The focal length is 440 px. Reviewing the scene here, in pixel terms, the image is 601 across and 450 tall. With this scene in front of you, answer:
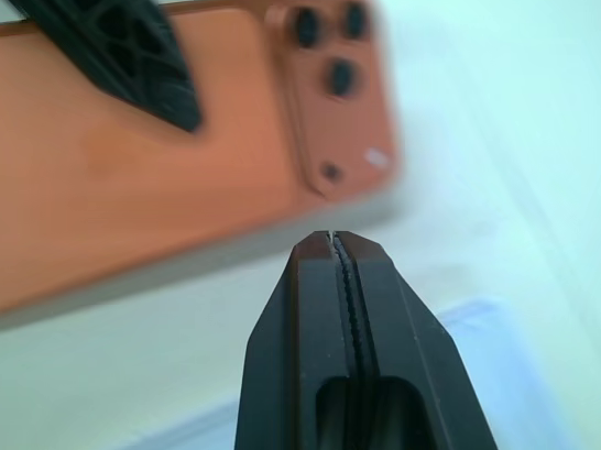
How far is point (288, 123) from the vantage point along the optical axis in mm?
146

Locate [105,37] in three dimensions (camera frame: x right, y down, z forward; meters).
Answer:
(-0.052, -0.050, 0.114)

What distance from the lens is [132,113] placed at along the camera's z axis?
0.412 ft

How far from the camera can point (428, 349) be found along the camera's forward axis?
0.063m

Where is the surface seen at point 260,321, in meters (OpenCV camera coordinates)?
(-0.006, 0.016, 0.070)

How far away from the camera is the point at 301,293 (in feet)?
0.227

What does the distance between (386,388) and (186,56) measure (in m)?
0.108

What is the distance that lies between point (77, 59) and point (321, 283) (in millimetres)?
95

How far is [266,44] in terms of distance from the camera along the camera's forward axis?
0.453 feet

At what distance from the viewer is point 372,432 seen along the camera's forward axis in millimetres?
63

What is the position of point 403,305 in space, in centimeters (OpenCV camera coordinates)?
(1.6, 1.3, 6.8)

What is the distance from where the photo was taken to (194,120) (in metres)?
0.129

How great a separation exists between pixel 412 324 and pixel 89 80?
0.355ft

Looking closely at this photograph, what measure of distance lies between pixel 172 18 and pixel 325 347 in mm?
106

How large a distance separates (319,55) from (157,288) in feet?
0.304

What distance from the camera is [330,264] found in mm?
76

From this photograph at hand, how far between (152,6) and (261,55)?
1.43 inches

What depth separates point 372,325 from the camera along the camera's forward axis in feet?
0.211
